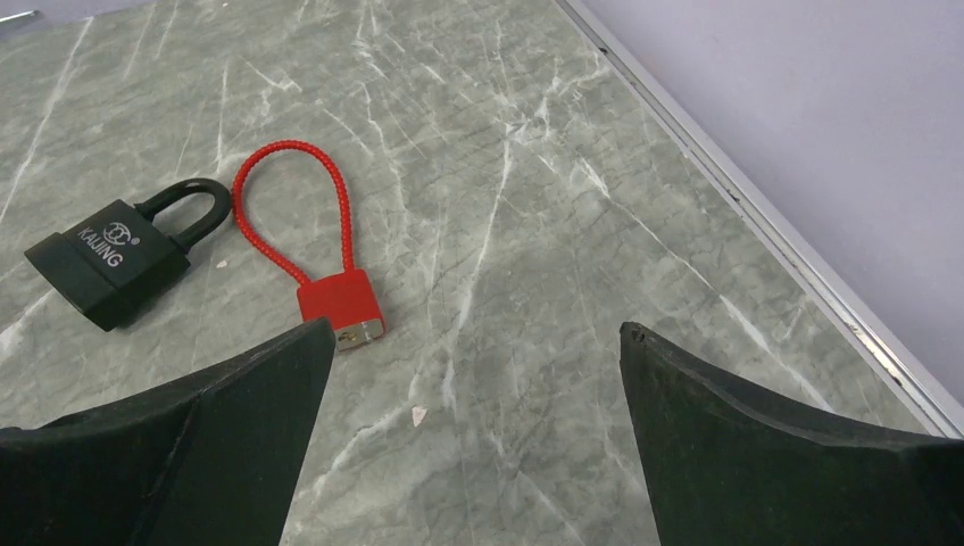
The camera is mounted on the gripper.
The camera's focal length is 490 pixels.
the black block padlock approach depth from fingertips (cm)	6.8
